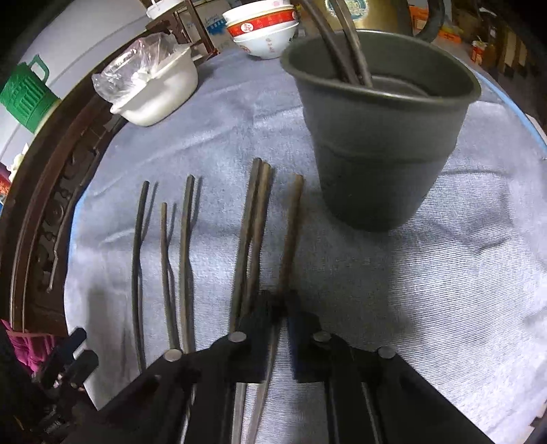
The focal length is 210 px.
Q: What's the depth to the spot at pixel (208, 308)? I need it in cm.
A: 14.3 cm.
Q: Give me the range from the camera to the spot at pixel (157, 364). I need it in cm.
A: 5.8 cm.
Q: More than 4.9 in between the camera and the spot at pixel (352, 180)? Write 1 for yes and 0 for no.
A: 0
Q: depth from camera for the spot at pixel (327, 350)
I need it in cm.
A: 6.9 cm.
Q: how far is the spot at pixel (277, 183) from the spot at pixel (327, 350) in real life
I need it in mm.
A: 127 mm.
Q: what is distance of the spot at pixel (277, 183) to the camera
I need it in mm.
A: 161 mm.
